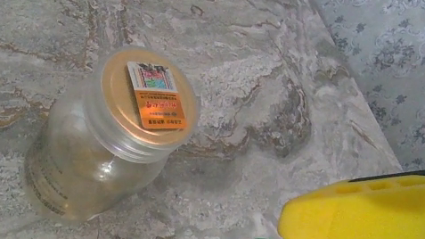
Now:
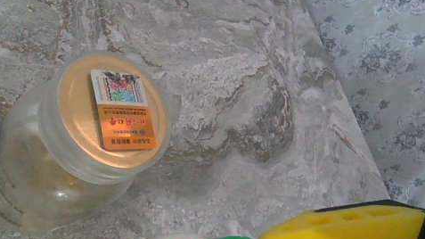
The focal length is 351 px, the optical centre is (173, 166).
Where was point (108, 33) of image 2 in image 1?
[130, 41]
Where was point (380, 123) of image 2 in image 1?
[398, 118]
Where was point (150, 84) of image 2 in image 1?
[178, 74]
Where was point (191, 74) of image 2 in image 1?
[208, 76]
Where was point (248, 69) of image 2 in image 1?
[262, 69]
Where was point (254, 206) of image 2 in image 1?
[276, 199]
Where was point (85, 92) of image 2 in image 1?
[124, 80]
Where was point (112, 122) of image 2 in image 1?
[148, 105]
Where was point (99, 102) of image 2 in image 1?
[136, 88]
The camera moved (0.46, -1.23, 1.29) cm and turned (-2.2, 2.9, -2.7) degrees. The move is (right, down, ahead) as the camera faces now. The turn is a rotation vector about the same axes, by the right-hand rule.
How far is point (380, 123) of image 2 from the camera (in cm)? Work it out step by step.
Same point in image 1: (398, 118)
Lens distortion: small
Without the rotation = (398, 118) rotated by (2.2, -2.9, 2.7) degrees = (377, 116)
Parallax in y = 116 - 123 = -7 px, too small to triangulate
Estimated depth: about 48.6 cm
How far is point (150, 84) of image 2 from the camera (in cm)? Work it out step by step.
Same point in image 1: (178, 74)
Lens distortion: small
Without the rotation = (178, 74) rotated by (2.2, -2.9, 2.7) degrees = (165, 59)
Parallax in y = 59 - 84 = -25 px
Pixels from centre = 59 - 166 = -107 px
Depth = (focal length * move down - pixels from centre * move ahead) / parallax = (351 * (-1.23) - (-107) * 1.29) / (-25) = (-431.73 - (-138.03)) / (-25) = -293.7 / (-25) = 11.7 cm
